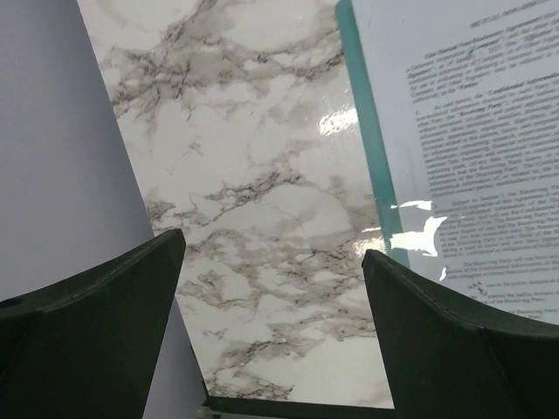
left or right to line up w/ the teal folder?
Right.
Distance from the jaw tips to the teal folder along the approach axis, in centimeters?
11.2 centimetres.
